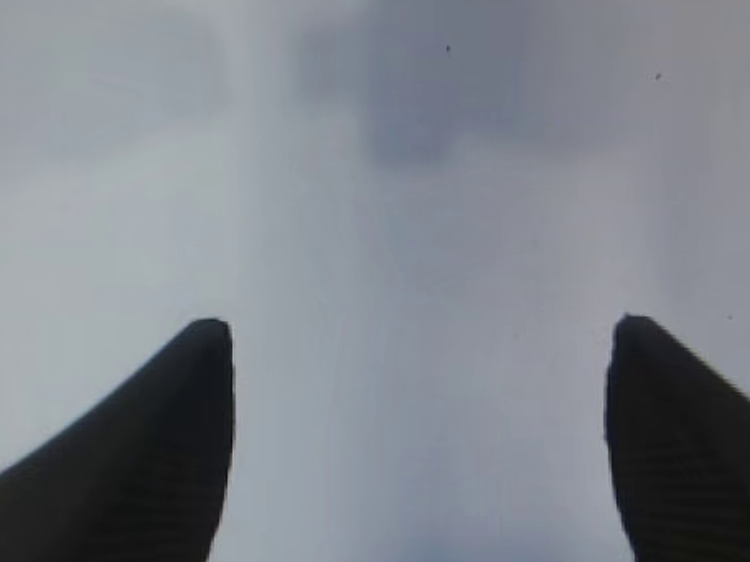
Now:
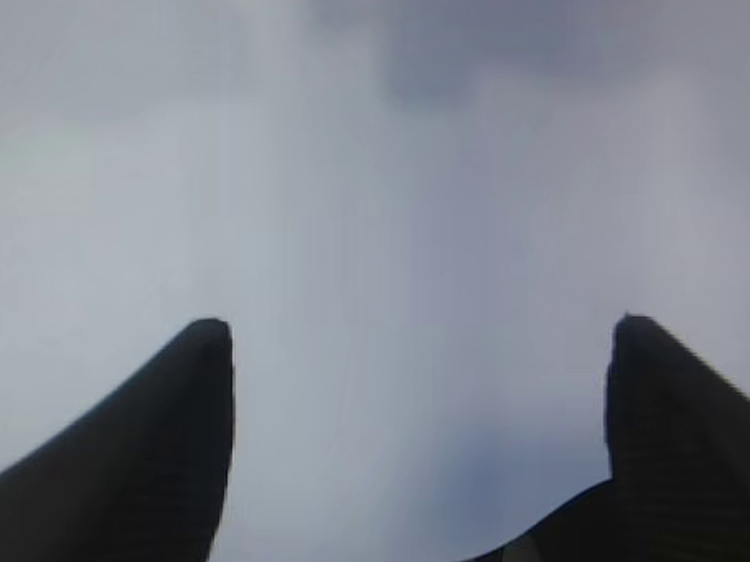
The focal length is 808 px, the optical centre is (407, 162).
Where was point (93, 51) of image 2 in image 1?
[67, 176]
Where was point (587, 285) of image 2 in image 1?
[537, 405]
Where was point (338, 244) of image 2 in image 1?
[297, 363]
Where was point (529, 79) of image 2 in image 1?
[482, 206]
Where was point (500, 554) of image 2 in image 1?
out of view
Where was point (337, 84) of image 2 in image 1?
[300, 209]
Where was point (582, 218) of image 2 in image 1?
[532, 338]
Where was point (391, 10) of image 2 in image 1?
[354, 141]
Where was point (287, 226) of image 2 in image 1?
[248, 345]
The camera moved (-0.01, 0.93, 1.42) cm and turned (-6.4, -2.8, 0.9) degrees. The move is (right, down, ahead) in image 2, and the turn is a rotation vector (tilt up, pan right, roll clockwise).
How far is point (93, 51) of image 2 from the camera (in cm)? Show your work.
Same point in image 1: (67, 176)
Lens distortion: small
Corrected for the turn = (67, 176) rotated by (6.4, 2.8, -0.9) degrees = (111, 91)
Disparity in y = 91 − 51 = 40 px
Pixels from centre = 91 − 162 = -71 px
Depth = (focal length × move down − pixels from centre × move ahead) / disparity = (808 × 0.93 − (-71) × 1.42) / 40 = (751.44 − (-100.82)) / 40 = 852.26 / 40 = 21.3 cm
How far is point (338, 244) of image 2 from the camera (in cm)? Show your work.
Same point in image 1: (297, 363)
Lens distortion: small
Corrected for the turn = (297, 363) rotated by (6.4, 2.8, -0.9) degrees = (341, 270)
Disparity in y = 270 − 244 = 26 px
Pixels from centre = 270 − 162 = 108 px
Depth = (focal length × move down − pixels from centre × move ahead) / disparity = (808 × 0.93 − 108 × 1.42) / 26 = (751.44 − 153.36) / 26 = 598.08 / 26 = 23.0 cm
